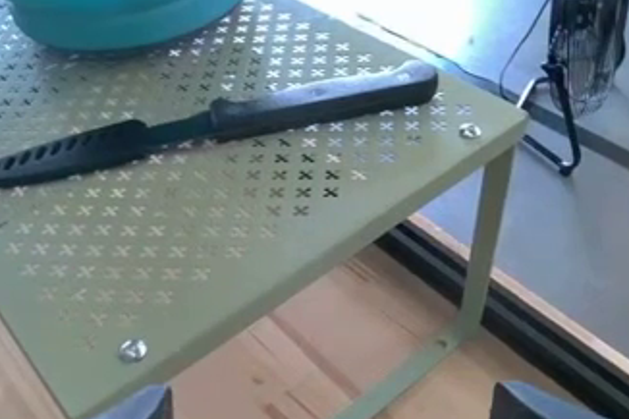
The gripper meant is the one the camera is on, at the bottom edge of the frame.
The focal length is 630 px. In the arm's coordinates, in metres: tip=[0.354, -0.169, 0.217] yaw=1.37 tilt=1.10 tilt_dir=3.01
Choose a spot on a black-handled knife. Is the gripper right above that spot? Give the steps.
Black-handled knife: pixel (330, 101)
Going straight down, the gripper lands: below the picture
Gap right in the picture ≈ 0.002 m
Gap up in the picture ≈ 0.193 m
Picture right, in the arm's axes = (cos(yaw), sin(yaw)) = (cos(1.37), sin(1.37)) = (0.199, 0.980)
Picture up, in the arm's axes = (-sin(yaw), cos(yaw)) = (-0.980, 0.199)
Move = gap right * picture right + gap up * picture up = 0.002 * (0.199, 0.980) + 0.193 * (-0.980, 0.199) = (-0.189, 0.040) m
Target = tip + move = (0.354, -0.169) + (-0.189, 0.040) = (0.165, -0.129) m
Distance to move = sqrt((-0.189)^2 + 0.040^2) = 0.193 m
Lined up (within 0.02 m)? 0.193 >= 0.02, so no
